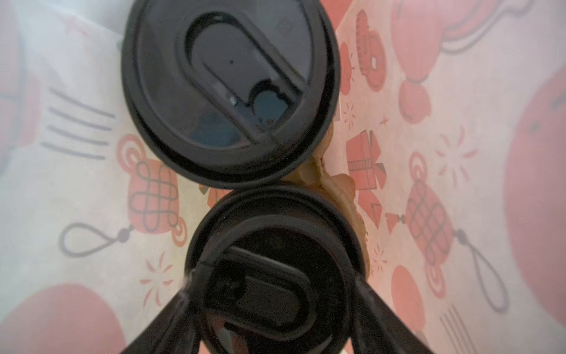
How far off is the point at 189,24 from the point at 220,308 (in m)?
0.093

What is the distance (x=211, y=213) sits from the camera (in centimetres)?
8.8

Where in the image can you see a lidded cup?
(260,239)

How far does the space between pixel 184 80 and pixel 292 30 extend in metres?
0.041

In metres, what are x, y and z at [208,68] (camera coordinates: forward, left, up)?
(0.068, 0.023, 0.032)

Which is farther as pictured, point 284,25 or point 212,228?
point 212,228

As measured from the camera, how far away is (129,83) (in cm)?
6.9

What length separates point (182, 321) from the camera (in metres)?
0.062

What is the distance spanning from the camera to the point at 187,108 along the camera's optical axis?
0.071 metres

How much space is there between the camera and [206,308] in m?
0.070

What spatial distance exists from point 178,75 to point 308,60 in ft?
0.151

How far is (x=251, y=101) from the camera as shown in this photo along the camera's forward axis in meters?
0.073

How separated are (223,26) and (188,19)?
11 millimetres

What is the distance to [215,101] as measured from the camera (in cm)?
7.0

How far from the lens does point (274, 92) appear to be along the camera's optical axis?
0.073m

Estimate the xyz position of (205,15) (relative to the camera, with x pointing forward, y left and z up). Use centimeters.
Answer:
(6.5, 2.3, 4.6)
